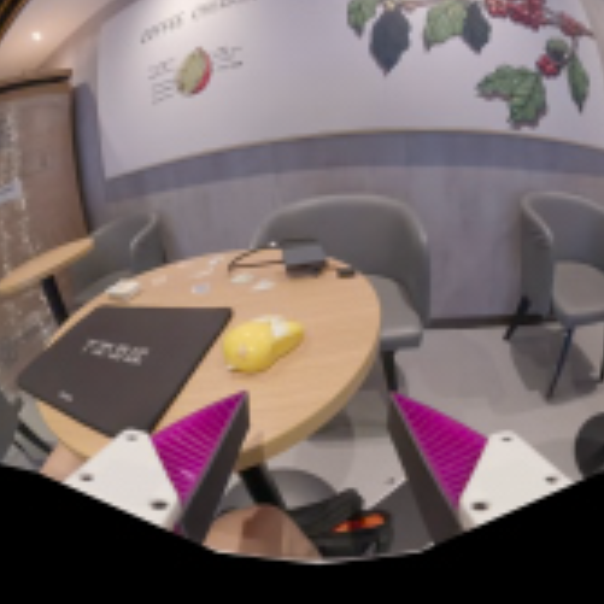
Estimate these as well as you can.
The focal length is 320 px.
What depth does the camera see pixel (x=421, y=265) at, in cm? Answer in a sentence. From where the picture was taken, pixel (x=421, y=265) is about 97.6 cm away.
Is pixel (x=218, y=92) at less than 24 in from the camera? No.
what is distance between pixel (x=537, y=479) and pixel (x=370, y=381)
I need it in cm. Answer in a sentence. distance from pixel (x=537, y=479) to pixel (x=370, y=381) is roughly 138.7 cm
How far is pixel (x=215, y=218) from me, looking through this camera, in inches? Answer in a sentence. Along the camera's viewing axis, pixel (x=215, y=218) is 64.4 in out.
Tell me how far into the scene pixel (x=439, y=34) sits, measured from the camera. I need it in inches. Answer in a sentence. In this image, the depth of pixel (x=439, y=34) is roughly 34.9 in.
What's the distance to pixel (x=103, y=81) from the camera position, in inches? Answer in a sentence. The depth of pixel (x=103, y=81) is 51.0 in.
